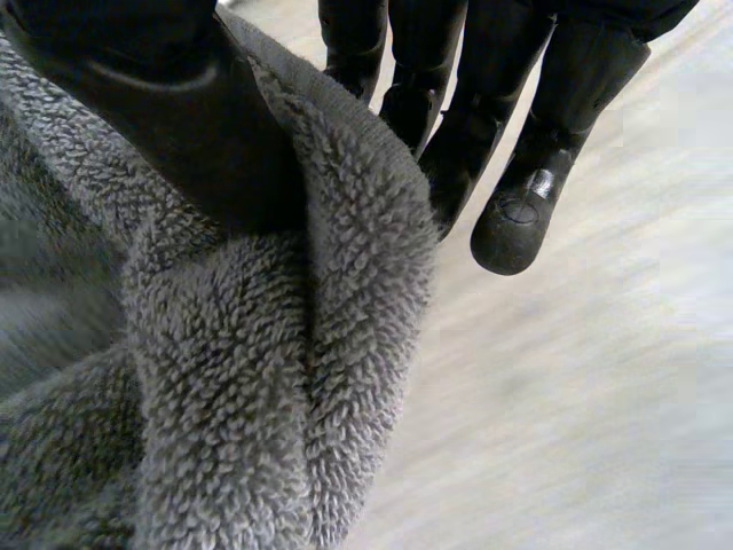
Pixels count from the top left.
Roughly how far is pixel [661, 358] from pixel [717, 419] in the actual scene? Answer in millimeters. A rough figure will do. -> 73
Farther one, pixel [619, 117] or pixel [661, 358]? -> pixel [619, 117]
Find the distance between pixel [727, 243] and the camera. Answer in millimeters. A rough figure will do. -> 494
